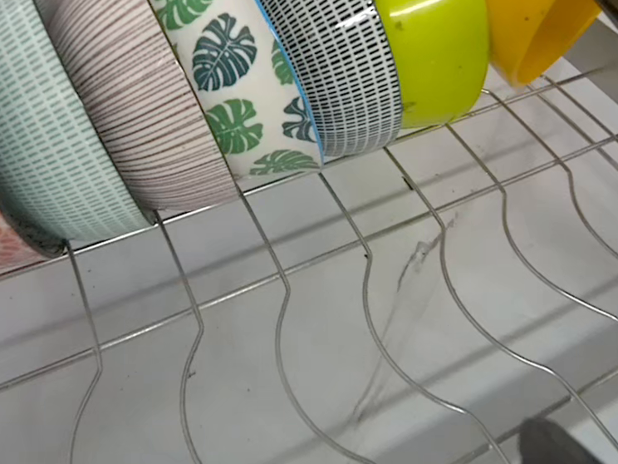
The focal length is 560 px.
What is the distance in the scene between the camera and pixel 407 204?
31.3 cm

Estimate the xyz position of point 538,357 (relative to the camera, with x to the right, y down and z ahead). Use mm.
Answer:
(102, 50, 278)

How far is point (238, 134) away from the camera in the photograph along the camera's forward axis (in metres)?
0.200

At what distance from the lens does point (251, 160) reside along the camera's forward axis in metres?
0.211

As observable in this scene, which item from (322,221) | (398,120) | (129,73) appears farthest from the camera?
(322,221)

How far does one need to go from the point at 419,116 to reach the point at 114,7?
13.8cm

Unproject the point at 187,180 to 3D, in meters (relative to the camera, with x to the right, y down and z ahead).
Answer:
(-0.044, -0.018, 0.196)

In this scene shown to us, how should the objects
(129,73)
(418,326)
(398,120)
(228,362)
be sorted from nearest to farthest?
(129,73) < (398,120) < (228,362) < (418,326)

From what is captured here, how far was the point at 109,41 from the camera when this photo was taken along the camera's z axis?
0.567ft

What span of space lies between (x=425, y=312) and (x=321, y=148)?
4.09 inches

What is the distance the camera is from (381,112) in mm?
223

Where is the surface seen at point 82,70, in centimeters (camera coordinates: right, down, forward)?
(-7.6, -5.0, 17.5)

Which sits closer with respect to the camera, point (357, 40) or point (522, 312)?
point (357, 40)

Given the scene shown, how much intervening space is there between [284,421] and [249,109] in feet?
0.402

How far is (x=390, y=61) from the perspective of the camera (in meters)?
0.210

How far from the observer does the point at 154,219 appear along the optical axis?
21.4 cm

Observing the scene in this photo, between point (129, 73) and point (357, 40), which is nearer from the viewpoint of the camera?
point (129, 73)

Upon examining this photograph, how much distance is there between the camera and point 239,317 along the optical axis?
0.869 ft

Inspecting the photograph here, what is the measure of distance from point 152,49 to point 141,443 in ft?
0.476

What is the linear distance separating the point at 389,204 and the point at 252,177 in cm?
11.1

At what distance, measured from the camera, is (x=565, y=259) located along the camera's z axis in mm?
310

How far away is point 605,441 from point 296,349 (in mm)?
132
